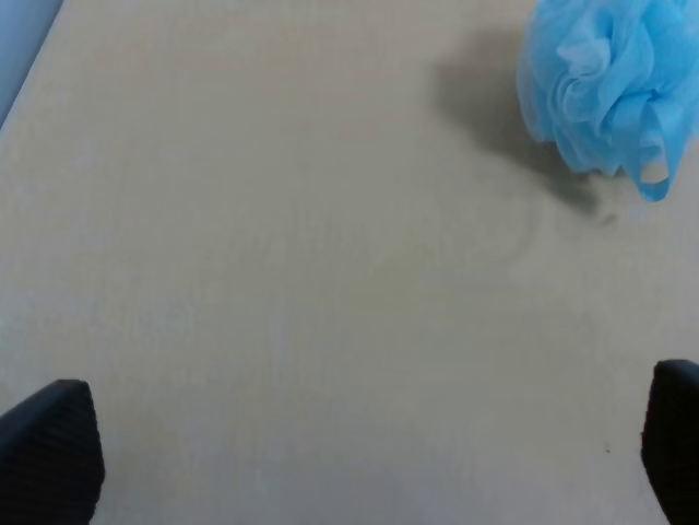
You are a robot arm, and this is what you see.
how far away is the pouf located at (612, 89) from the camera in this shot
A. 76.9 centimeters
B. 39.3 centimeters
B
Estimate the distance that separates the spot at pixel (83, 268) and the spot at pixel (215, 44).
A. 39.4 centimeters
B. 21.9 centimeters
B
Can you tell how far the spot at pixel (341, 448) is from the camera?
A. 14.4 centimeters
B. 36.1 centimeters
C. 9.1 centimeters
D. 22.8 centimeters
B
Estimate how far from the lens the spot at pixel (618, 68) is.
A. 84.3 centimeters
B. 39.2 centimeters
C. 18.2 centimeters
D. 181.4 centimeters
B
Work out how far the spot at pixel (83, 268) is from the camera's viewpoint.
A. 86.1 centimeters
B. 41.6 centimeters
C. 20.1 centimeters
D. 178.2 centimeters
B
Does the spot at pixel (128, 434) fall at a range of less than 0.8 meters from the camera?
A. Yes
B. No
A
